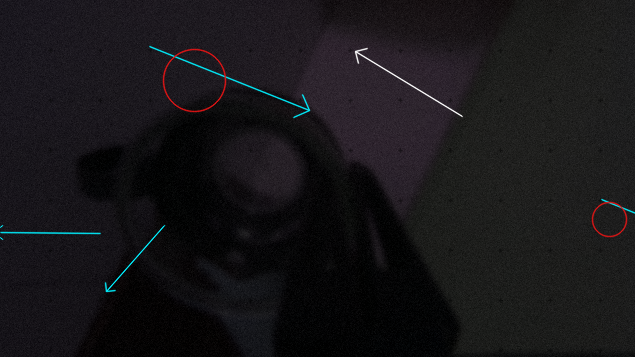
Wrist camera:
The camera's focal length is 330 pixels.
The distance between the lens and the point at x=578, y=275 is 21.6 cm.
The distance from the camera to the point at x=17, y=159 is 17.8 cm.
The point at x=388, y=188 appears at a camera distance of 28.8 cm.
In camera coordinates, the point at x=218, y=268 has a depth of 11.9 cm.
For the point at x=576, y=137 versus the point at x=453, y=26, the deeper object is the point at x=453, y=26.
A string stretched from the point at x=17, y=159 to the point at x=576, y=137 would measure 35.5 cm.
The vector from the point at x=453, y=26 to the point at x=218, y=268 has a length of 28.9 cm.
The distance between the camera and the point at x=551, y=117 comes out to 24.1 cm.
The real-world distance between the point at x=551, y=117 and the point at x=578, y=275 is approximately 11.3 cm.
